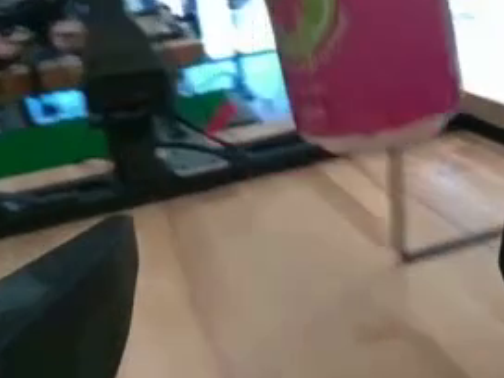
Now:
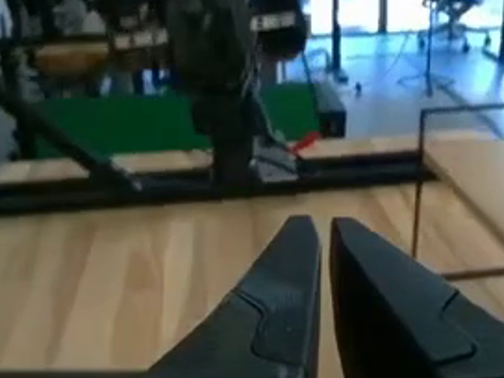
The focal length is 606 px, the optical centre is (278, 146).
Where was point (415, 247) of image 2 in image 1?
[400, 217]
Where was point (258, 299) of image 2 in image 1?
on the gripper
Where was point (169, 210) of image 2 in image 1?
[57, 232]
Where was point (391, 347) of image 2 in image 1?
on the gripper
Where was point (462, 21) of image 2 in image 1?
hidden
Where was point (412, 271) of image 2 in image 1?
on the gripper
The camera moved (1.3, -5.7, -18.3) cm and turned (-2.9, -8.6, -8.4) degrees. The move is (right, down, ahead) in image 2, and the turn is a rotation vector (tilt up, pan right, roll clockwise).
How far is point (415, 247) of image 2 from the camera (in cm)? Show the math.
In image 1: (400, 217)
Lens distortion: small
Corrected for the turn = (400, 217) rotated by (2.9, 8.6, 8.4) degrees = (487, 213)
Parallax in x = 487 - 415 = 72 px
Pixels from centre = 487 - 278 = 209 px
Depth = (focal length · move right - pixels from centre · move ahead) / parallax = (606 · 1.3 - 209 · (-18.3)) / 72 = (787.8 - (-3824.7)) / 72 = 4612.5 / 72 = 64.1 cm
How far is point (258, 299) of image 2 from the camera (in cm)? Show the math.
In image 1: it moves with the camera, so can't triangulate
Depth ≈ 7.3 cm
